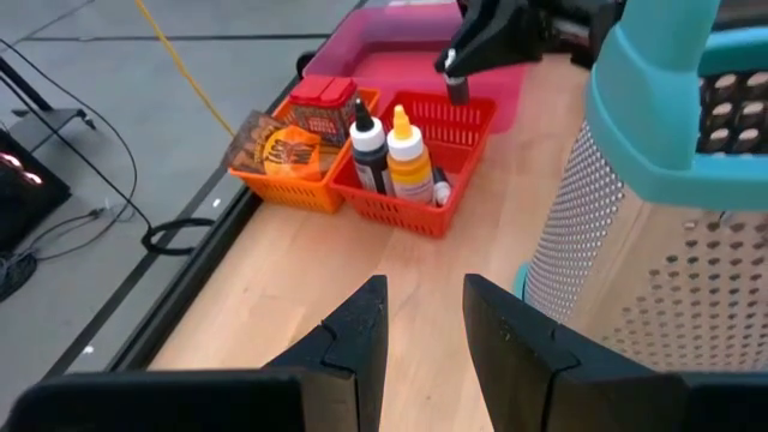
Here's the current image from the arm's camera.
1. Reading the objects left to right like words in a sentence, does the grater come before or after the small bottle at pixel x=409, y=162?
after
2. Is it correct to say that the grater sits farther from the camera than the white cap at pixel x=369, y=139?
no
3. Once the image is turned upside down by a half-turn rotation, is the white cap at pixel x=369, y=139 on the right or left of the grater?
right
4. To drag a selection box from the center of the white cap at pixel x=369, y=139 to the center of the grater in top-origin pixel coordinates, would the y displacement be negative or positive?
positive
